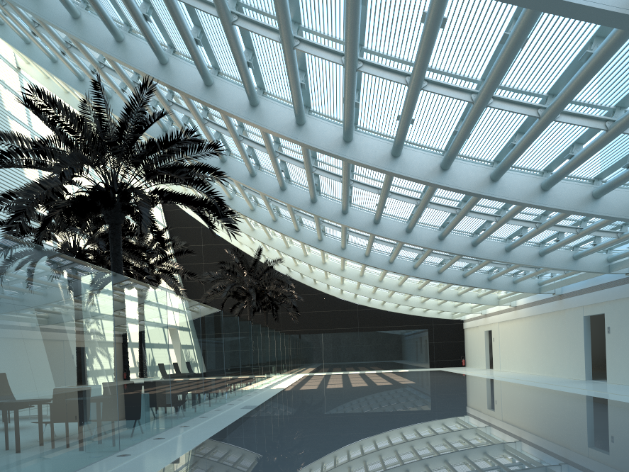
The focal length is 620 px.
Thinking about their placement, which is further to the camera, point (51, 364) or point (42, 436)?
point (51, 364)

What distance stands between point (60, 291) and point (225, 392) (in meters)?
10.3

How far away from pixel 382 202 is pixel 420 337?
26.6 meters

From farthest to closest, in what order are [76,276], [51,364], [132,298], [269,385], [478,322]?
[478,322]
[269,385]
[132,298]
[76,276]
[51,364]

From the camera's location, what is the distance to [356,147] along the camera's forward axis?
12273 mm

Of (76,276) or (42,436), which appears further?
(76,276)

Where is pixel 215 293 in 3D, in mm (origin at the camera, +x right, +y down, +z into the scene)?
(-4713, 2690, 29426)

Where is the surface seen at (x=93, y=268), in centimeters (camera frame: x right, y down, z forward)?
(-299, 45, 844)

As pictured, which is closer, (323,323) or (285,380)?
(285,380)

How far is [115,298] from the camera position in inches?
361

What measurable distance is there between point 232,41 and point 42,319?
17.4 feet

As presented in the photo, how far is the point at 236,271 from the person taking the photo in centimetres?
3057

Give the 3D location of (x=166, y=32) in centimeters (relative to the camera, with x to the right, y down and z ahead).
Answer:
(-270, -362, 1227)

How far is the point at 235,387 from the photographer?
61.5 feet

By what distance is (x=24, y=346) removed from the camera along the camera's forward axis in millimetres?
6359

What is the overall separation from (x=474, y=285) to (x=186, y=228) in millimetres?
25239

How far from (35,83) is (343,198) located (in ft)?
56.7

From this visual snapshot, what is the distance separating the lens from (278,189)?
1847cm

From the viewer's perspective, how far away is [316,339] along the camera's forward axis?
40.9 meters

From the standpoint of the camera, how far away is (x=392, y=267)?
24.0 m

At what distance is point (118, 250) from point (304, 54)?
538cm

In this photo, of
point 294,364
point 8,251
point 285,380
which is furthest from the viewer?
point 294,364

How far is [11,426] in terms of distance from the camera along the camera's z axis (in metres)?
5.90
